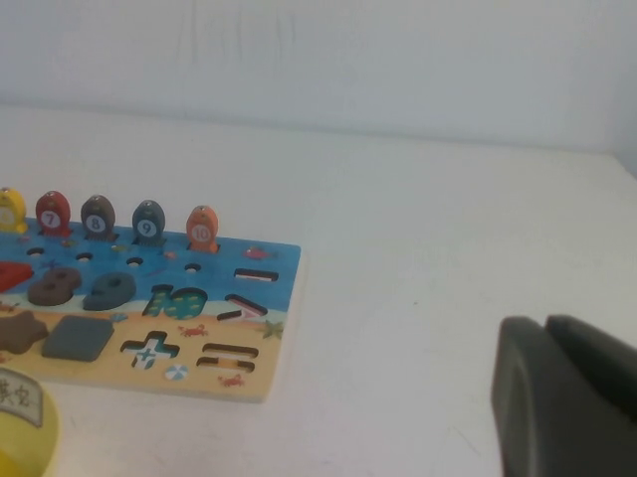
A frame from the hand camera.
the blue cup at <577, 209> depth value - blue cup not visible
the board at <194, 382> z distance from camera - 35 cm
the spot at <464, 373> or the spot at <192, 235> in front - the spot at <464, 373>
